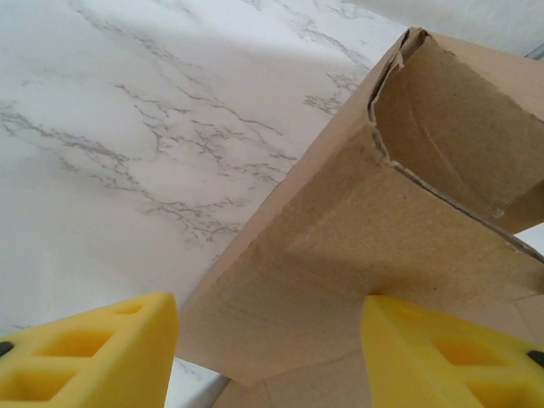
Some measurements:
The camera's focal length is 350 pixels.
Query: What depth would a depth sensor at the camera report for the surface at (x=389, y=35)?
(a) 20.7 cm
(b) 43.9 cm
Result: b
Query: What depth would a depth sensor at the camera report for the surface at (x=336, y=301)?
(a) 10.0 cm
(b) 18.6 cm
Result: a
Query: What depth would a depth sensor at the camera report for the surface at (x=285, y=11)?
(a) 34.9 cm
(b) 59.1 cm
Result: a
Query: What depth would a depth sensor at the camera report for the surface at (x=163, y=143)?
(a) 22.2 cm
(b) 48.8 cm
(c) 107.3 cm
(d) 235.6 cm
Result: a
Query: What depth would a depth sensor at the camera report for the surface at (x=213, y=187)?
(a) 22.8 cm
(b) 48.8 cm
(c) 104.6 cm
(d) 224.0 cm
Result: a
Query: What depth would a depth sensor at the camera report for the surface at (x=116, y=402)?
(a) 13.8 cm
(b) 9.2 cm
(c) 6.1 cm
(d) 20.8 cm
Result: c
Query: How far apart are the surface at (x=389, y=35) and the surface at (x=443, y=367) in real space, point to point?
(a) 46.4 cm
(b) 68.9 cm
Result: a
